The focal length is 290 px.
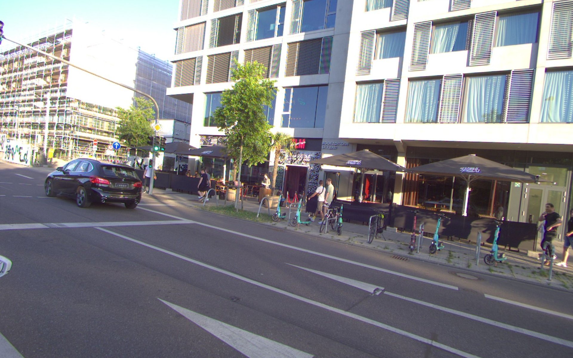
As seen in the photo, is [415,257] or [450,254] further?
[450,254]

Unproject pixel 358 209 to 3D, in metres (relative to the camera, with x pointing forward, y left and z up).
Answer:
(13.17, -3.17, -0.95)

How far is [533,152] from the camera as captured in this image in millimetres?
14922

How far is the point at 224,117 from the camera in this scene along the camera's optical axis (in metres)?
12.8

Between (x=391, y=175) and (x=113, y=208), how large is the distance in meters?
18.9

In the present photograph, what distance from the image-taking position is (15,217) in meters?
6.80

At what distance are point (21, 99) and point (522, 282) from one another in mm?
80611

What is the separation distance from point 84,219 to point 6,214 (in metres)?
1.56

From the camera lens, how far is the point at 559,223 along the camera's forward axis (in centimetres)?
873

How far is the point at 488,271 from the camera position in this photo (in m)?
7.80

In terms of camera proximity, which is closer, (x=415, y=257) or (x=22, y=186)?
(x=415, y=257)

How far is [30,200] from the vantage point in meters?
9.63

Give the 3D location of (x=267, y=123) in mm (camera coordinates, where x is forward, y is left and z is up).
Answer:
(14555, 989, 3044)

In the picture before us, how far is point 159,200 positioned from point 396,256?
39.2 feet

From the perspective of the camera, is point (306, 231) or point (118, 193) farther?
point (306, 231)

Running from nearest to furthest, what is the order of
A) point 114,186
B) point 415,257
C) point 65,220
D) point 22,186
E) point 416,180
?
point 65,220 → point 415,257 → point 114,186 → point 22,186 → point 416,180

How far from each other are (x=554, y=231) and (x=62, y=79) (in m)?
66.1

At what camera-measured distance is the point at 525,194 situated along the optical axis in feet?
49.0

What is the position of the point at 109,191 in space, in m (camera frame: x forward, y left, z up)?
(9.16, 5.55, -0.13)

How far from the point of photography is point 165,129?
56.3 feet

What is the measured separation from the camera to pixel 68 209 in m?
8.96

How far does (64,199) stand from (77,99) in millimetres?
46168

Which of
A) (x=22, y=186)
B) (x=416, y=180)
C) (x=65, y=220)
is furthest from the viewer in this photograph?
(x=416, y=180)
